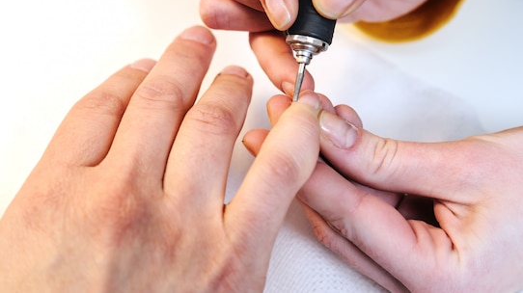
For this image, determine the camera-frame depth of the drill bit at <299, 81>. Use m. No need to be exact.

0.27

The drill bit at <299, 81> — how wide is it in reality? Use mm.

2

